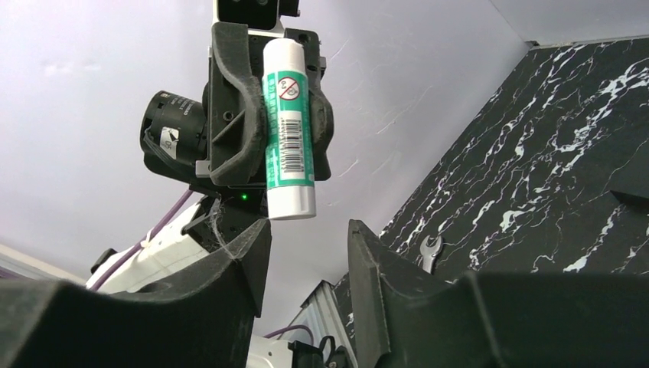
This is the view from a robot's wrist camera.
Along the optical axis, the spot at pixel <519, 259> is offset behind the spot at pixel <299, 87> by 33 centimetres.
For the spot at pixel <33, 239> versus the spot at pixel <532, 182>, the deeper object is the spot at pixel <33, 239>.
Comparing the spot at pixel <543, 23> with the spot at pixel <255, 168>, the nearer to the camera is the spot at pixel <255, 168>.
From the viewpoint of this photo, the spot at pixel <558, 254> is 43 centimetres away.
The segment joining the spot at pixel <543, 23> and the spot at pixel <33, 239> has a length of 113 centimetres.
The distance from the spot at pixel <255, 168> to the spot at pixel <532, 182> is 51 centimetres.
